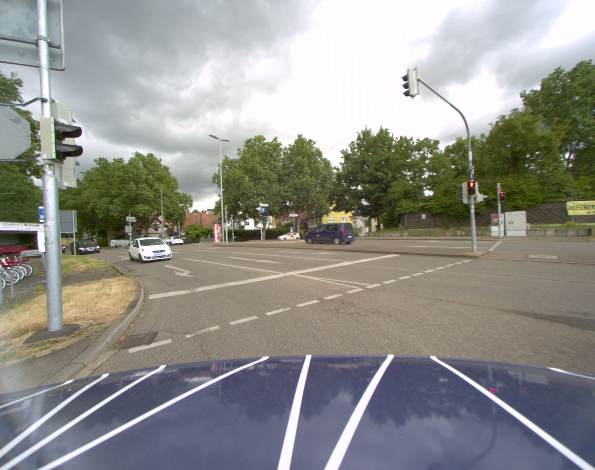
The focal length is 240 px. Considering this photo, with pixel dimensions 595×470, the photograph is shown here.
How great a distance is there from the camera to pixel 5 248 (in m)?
19.3

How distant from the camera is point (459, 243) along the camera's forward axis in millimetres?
16660

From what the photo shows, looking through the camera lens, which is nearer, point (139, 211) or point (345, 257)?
point (345, 257)

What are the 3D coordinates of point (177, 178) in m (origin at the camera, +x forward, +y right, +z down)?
(55.39, -26.57, -12.58)

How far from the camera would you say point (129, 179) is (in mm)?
47367

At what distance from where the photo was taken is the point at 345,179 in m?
33.1

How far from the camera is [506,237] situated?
57.1ft

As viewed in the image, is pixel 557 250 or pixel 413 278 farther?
pixel 557 250

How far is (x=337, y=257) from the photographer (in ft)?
43.0

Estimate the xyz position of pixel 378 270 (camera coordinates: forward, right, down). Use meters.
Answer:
(9.02, 3.08, 1.34)

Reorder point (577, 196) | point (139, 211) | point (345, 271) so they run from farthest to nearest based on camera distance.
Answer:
point (139, 211) → point (577, 196) → point (345, 271)

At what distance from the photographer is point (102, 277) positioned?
11269 millimetres

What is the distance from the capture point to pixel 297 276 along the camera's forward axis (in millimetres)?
8802

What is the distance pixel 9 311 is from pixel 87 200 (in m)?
56.7

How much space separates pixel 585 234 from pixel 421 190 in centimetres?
1250

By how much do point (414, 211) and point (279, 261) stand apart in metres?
18.3

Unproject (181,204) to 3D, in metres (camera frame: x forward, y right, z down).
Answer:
(59.26, -27.42, -7.33)

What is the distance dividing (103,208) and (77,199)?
18525 mm

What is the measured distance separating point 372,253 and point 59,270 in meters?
17.0

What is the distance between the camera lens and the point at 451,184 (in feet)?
72.6

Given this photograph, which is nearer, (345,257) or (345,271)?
(345,271)

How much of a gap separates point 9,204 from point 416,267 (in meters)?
30.7

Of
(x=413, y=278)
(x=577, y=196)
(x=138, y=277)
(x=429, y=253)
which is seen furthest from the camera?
(x=577, y=196)
